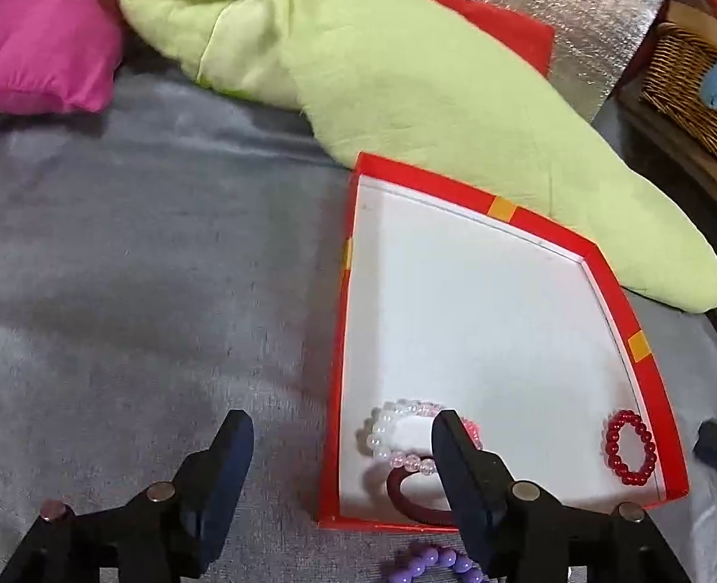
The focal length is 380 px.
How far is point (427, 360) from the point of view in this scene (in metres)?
0.217

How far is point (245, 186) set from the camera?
278mm

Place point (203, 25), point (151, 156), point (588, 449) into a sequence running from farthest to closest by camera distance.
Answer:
point (151, 156) → point (203, 25) → point (588, 449)

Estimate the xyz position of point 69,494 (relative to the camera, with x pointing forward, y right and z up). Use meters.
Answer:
(0.110, -0.123, -0.084)

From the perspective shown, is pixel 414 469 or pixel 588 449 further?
pixel 588 449

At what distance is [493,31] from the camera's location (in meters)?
0.630

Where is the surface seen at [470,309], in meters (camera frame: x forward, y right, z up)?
(0.254, 0.077, -0.012)

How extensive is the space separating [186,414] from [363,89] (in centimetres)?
24.8

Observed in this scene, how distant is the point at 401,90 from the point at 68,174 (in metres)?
0.275

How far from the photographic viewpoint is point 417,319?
234 millimetres

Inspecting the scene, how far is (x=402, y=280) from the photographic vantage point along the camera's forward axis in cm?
25.2

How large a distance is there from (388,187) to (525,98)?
0.153m

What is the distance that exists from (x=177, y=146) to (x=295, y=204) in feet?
0.448

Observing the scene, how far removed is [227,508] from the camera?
0.257 feet

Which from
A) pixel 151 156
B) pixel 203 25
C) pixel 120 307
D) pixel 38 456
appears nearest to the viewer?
pixel 38 456

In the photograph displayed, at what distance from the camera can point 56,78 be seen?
0.658 ft

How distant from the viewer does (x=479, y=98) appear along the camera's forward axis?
27.6 centimetres

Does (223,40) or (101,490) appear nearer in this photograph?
(101,490)

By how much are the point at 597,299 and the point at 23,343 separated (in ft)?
1.492

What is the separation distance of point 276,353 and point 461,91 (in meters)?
0.245

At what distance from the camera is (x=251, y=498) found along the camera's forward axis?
0.142m

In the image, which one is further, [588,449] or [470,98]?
[470,98]

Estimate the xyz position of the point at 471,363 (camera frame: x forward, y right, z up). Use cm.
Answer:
(22.5, 7.0, -4.3)
